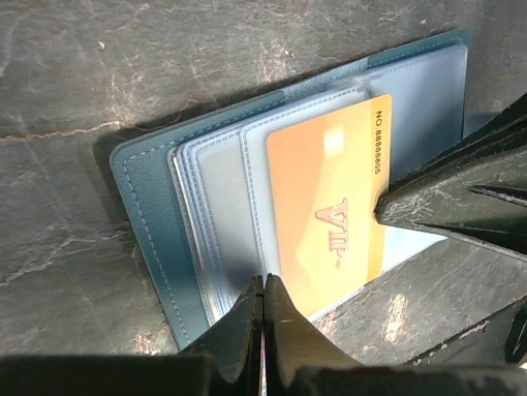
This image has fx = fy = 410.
For alignment with the orange-tan credit card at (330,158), is a rightward move of the end effector required?
Yep.
How far forward along the tool axis does the orange-tan credit card sit relative to the gripper's fingertips in cm? A rough figure will do.
4 cm.
